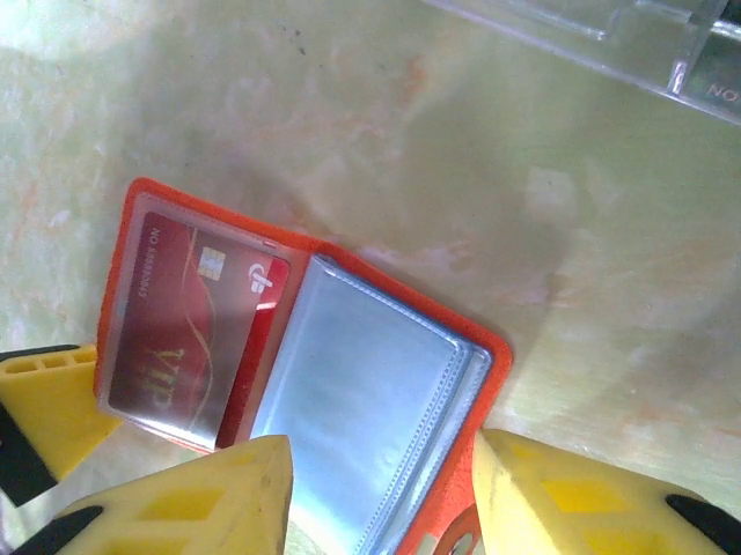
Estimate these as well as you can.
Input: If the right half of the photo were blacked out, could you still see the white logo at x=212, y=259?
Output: yes
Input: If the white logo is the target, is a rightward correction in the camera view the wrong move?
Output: yes
